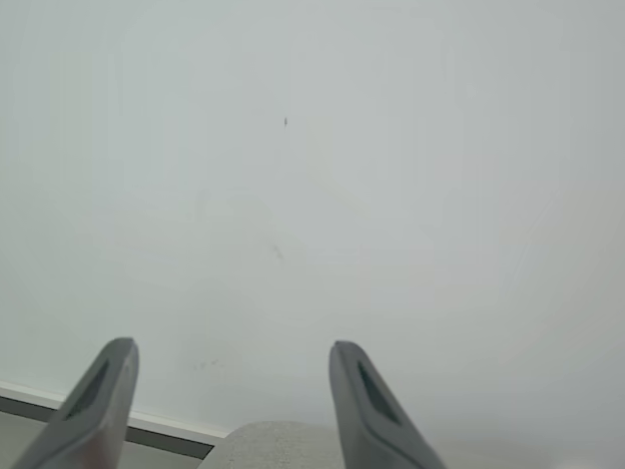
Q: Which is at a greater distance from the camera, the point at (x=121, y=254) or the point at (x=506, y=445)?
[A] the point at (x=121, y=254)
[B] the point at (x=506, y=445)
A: [B]
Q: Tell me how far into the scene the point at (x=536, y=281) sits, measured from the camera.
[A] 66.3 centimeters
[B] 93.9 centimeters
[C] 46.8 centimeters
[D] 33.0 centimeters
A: [A]
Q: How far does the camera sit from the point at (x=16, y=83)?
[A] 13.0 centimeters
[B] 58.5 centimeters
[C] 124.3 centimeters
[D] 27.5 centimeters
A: [B]
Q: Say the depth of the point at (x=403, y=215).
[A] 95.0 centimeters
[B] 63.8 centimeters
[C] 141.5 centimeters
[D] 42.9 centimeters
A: [B]
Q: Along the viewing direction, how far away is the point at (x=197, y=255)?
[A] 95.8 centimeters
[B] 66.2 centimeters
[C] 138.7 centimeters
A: [B]
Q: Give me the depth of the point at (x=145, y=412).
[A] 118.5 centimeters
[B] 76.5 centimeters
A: [B]
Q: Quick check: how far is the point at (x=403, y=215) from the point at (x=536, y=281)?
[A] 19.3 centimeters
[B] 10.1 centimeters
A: [A]
